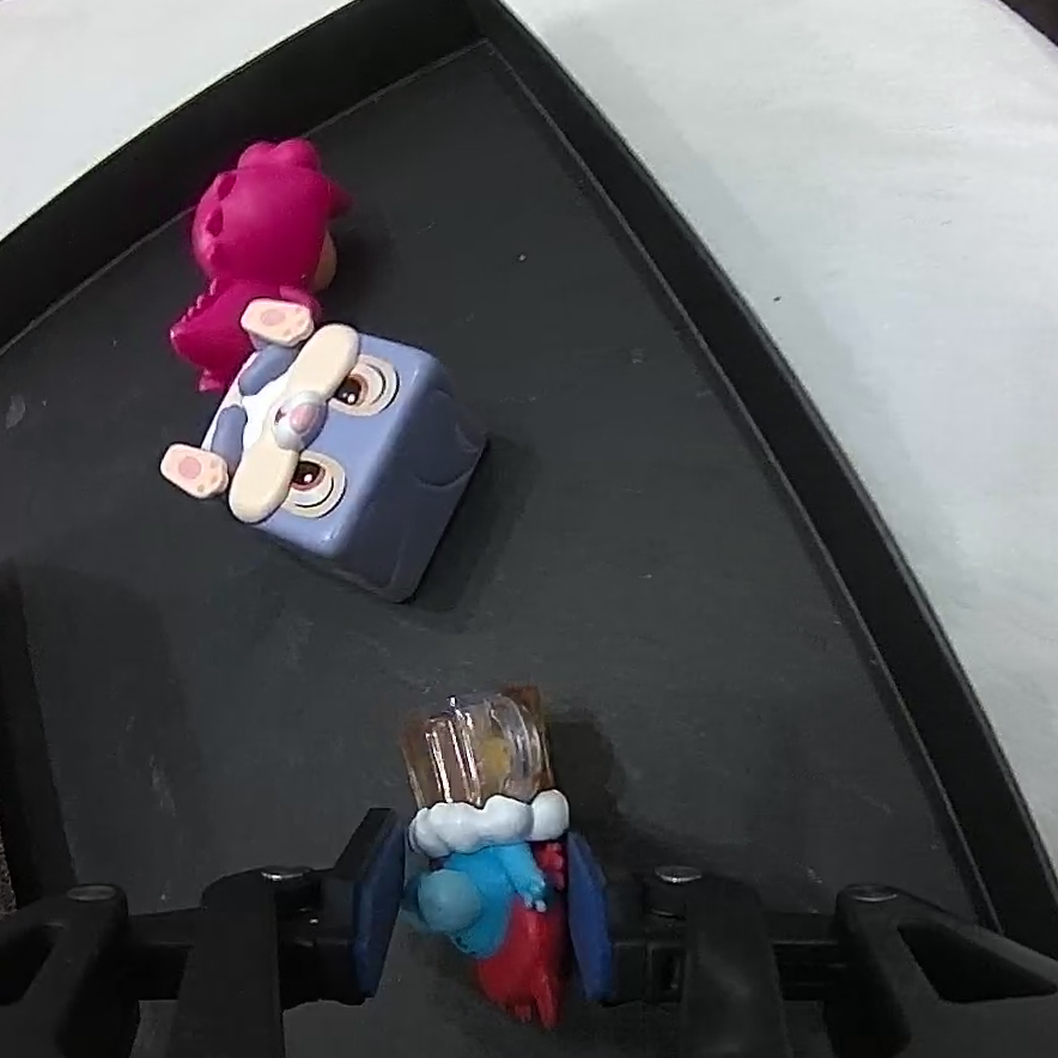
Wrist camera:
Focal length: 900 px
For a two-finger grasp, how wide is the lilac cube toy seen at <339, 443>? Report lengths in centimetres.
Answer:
5.0 centimetres.
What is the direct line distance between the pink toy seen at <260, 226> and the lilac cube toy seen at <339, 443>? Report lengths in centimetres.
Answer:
6.7 centimetres.
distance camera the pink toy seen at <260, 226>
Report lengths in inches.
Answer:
7.2 inches.
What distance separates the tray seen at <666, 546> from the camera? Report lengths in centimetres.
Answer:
16.9 centimetres.
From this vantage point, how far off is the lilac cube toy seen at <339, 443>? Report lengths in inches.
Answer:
6.1 inches.
